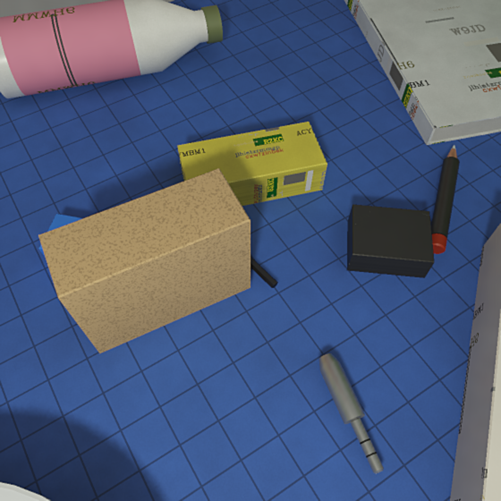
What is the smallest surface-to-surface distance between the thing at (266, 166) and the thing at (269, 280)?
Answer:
0.044 m
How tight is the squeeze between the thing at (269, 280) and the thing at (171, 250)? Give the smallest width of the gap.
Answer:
0.004 m
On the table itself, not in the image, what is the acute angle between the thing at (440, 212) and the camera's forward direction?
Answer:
19 degrees
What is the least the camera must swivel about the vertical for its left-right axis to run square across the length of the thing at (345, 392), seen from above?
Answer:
21 degrees
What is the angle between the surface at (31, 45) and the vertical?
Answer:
47 degrees
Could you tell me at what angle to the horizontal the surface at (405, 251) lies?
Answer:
0 degrees
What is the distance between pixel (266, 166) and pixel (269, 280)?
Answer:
0.082 m
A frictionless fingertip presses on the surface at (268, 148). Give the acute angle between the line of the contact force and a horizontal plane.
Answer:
90 degrees
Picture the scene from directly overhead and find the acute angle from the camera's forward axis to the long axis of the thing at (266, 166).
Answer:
76 degrees
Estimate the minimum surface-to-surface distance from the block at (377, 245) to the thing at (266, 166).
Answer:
0.034 m
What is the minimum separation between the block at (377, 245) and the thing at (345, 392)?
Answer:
0.065 m
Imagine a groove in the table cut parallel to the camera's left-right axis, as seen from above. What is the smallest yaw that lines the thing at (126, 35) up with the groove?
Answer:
15 degrees
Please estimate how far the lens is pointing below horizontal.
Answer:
59 degrees
